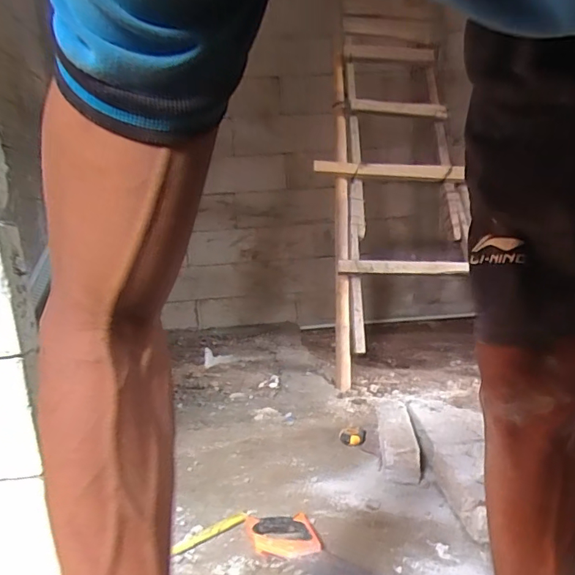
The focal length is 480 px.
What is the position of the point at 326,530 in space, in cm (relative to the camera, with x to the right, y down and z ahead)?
(8.0, 49.2, 92.5)

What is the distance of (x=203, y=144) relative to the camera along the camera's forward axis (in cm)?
24.4

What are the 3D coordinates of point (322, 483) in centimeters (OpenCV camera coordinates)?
(8.3, 46.6, 109.4)

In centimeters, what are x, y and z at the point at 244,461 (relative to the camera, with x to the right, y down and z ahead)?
(-11.3, 46.2, 123.5)

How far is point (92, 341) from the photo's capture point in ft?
0.854

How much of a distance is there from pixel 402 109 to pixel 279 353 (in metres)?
1.279

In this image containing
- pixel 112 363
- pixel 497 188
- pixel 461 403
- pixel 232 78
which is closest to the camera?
pixel 232 78

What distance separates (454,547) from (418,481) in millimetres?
213

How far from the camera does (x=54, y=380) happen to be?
0.262 m

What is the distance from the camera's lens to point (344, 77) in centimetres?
239.1

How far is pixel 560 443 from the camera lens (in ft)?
1.267

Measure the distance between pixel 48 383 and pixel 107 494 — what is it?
68 millimetres

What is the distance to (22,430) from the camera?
862 millimetres

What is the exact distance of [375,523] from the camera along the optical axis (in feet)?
3.003

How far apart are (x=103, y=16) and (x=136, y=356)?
0.166 m

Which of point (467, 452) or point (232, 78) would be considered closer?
point (232, 78)

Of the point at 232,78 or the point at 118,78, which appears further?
the point at 232,78

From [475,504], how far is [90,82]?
0.872m

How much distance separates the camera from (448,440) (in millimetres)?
1101

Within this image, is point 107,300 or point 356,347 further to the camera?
point 356,347

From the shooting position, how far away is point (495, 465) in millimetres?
408

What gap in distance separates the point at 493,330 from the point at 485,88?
8.20 inches

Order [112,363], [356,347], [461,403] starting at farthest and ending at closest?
1. [356,347]
2. [461,403]
3. [112,363]
